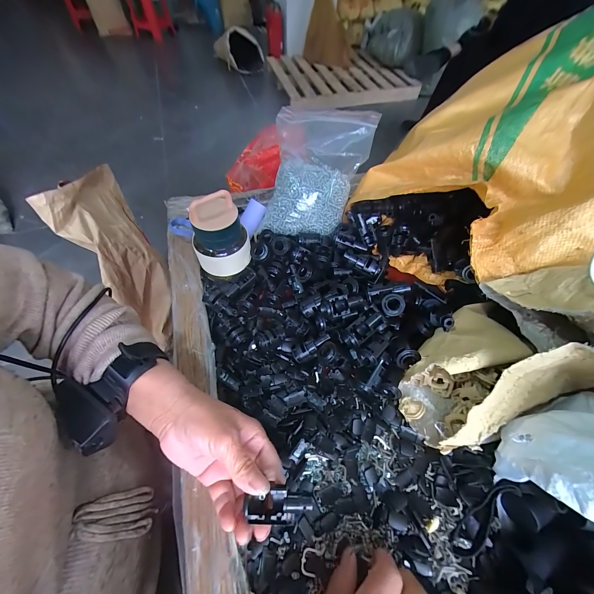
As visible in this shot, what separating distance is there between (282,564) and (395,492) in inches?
4.87

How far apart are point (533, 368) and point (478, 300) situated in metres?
0.128

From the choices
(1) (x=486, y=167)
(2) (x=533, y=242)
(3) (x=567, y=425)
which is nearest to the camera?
(3) (x=567, y=425)

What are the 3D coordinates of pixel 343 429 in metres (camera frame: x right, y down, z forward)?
(0.051, 0.146, 0.285)

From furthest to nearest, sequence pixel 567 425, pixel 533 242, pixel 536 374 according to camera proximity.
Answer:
1. pixel 533 242
2. pixel 536 374
3. pixel 567 425

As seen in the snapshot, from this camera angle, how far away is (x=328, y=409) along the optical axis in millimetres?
294

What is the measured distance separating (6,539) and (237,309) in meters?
0.255

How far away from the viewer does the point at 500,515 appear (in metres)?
0.252

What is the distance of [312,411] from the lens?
28.8cm

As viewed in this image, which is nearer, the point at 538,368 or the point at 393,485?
the point at 538,368

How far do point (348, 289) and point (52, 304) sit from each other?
1.022ft

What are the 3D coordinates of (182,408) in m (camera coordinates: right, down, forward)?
(-0.097, 0.095, 0.220)

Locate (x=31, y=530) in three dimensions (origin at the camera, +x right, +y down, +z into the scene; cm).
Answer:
(-16.6, 14.6, 16.2)

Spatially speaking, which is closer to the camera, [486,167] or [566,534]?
[566,534]

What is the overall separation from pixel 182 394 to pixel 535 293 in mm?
369

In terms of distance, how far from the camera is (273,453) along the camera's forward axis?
23.2cm

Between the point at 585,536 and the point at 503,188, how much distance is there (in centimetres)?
35.9

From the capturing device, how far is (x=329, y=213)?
396 mm

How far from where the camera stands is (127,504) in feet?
0.887

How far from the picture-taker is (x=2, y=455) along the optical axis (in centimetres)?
15.6

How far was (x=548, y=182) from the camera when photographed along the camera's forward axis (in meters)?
0.300

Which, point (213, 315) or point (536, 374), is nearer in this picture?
point (536, 374)

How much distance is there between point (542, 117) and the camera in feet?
0.957
